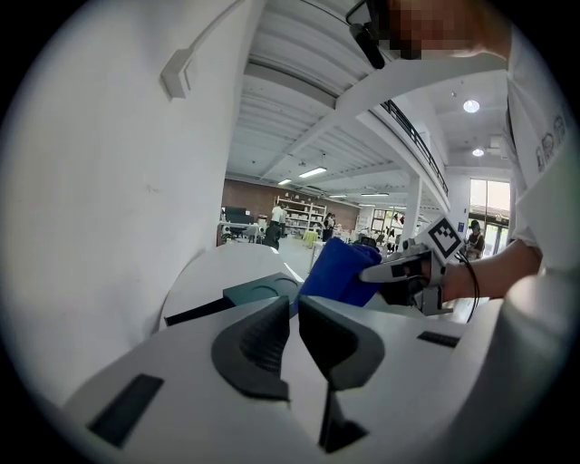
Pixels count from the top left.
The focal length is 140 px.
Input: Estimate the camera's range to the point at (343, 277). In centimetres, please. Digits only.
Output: 19.8
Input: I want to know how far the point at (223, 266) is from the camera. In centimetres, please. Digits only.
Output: 60.2
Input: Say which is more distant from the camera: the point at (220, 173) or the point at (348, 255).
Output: point at (220, 173)
